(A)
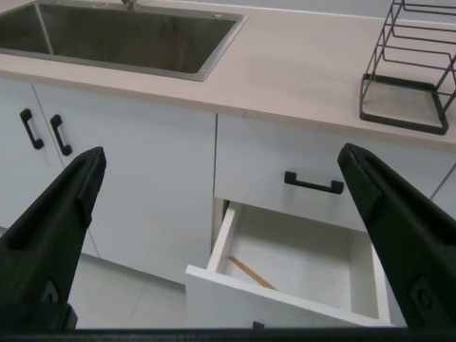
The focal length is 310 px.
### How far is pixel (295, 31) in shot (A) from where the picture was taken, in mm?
818 millimeters

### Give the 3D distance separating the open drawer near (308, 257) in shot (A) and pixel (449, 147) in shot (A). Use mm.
420 millimeters

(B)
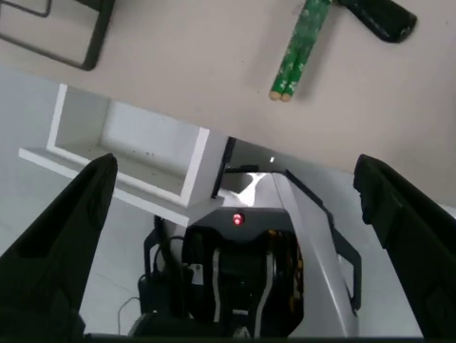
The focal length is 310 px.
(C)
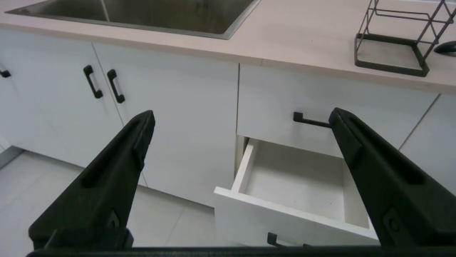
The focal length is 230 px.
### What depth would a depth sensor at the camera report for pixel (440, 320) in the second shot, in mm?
79 millimeters

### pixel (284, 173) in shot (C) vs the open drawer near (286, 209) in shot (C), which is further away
Pixel (284, 173) in shot (C)

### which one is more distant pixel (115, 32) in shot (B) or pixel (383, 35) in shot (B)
Pixel (115, 32) in shot (B)

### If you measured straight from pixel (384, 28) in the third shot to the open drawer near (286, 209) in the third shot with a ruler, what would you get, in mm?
541 millimeters

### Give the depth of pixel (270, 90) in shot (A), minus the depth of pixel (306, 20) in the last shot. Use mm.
-93 millimeters

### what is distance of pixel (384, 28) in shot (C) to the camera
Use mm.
617 millimeters

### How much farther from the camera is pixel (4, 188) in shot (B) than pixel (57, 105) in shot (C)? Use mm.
501 millimeters

